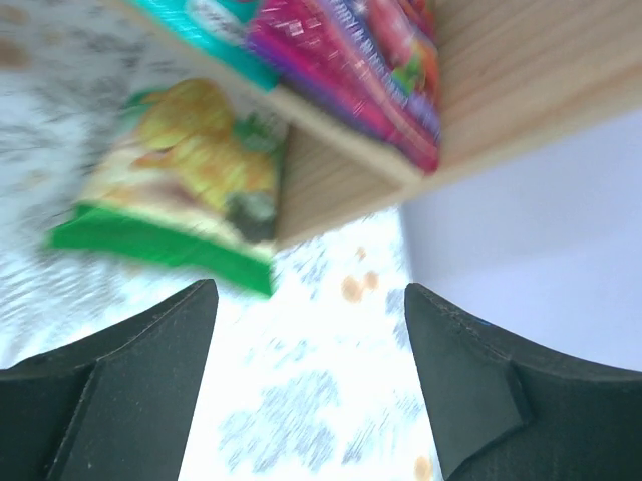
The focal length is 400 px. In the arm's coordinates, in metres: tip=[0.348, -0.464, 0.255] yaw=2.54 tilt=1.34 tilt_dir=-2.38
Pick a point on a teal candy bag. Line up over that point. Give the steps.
Teal candy bag: at (213, 25)
Where the gripper would land: (127, 346)
Offset right in the picture ≈ -0.052 m (measured in the arm's xy plane; from this camera angle, the point appears right of the landing spot)
Offset up in the picture ≈ 0.097 m
Picture right, in the arm's axes = (cos(yaw), sin(yaw)) = (cos(2.54), sin(2.54)) = (-0.824, 0.566)
Picture up, in the arm's axes = (-sin(yaw), cos(yaw)) = (-0.566, -0.824)
Move = offset right × picture right + offset up × picture up = -0.052 × (-0.824, 0.566) + 0.097 × (-0.566, -0.824) = (-0.012, -0.109) m
New position = tip + move = (0.348, -0.464) + (-0.012, -0.109) = (0.336, -0.573) m
Length of the move = √((-0.012)² + (-0.109)²) = 0.110 m
Lined up before moving (within 0.02 m)? 0.110 ≥ 0.02, so no
